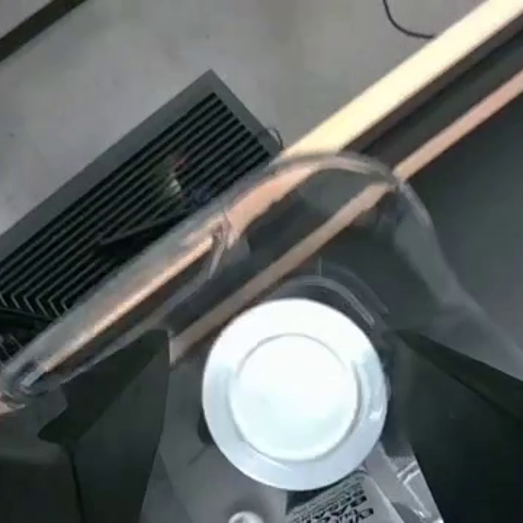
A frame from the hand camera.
The real width of the white lid at pixel 294,387 is roughly 3.5 centimetres.
The photo places the white lid at pixel 294,387 at a depth of 9.0 centimetres.
